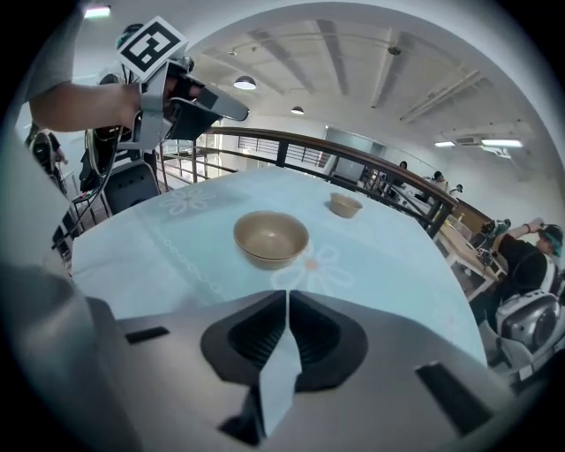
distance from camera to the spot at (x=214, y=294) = 6.0 inches
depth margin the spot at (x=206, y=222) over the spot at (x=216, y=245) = 1.8 inches
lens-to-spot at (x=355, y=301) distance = 7.0 inches
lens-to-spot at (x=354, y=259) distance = 10.1 inches
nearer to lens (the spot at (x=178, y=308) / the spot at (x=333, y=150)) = the spot at (x=178, y=308)
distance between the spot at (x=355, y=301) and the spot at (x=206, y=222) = 12.6 inches
